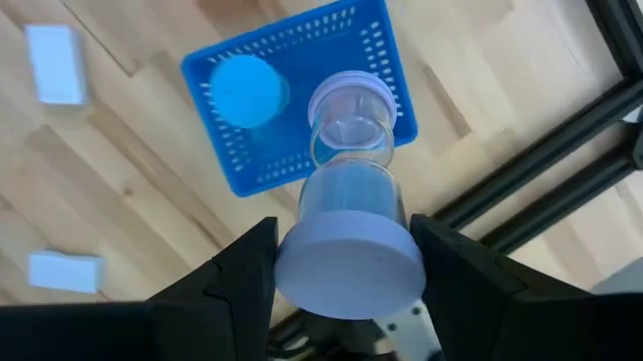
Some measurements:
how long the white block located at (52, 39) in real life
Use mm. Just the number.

63

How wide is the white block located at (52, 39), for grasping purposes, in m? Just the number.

0.041

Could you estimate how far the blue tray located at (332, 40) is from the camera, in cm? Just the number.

26.9

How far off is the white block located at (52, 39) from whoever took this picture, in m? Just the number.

0.271

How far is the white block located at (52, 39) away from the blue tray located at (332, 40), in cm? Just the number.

23.4

